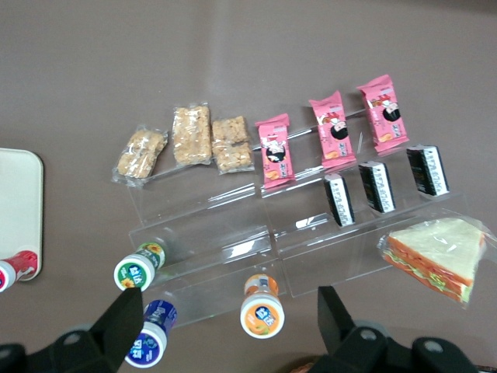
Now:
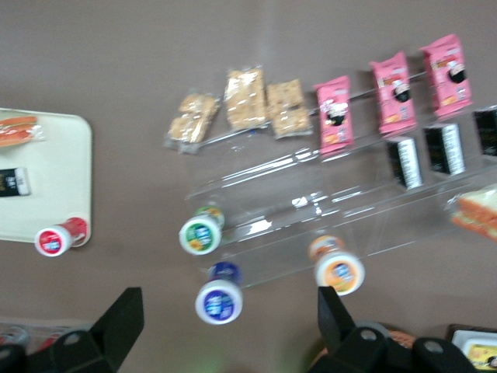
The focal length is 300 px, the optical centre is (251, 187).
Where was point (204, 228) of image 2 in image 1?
[136, 267]
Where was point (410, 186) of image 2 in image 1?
[343, 224]
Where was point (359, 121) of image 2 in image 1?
[305, 156]
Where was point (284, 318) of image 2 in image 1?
[237, 353]
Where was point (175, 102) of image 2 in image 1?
[125, 137]
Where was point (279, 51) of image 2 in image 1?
[225, 89]
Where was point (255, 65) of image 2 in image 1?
[201, 102]
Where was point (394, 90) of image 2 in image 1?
[332, 128]
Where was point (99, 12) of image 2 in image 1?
[50, 52]
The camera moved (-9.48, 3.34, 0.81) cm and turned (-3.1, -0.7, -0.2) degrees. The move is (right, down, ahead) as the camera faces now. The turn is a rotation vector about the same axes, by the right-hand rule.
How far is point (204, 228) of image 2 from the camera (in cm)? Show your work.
Match in image 1: (136, 267)
Lens distortion: small
Without the rotation = (136, 267) rotated by (3.1, 0.7, 0.2) degrees = (141, 249)
Shift in x = 141 - 204 = -63 px
Pixels from centre = 141 - 251 = -110 px
Depth = (focal length × move right - pixels from centre × move ahead) / shift = (300 × (-9.48) - (-110) × 0.81) / (-63) = (-2844 - (-89.1)) / (-63) = -2754.9 / (-63) = 43.7 cm
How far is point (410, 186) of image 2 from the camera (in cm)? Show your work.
Match in image 1: (343, 224)
Lens distortion: small
Without the rotation = (343, 224) rotated by (3.1, 0.7, 0.2) degrees = (346, 208)
Shift in x = 346 - 410 = -64 px
Pixels from centre = 346 - 251 = 95 px
Depth = (focal length × move right - pixels from centre × move ahead) / shift = (300 × (-9.48) - 95 × 0.81) / (-64) = (-2844 - 76.95) / (-64) = -2920.95 / (-64) = 45.6 cm
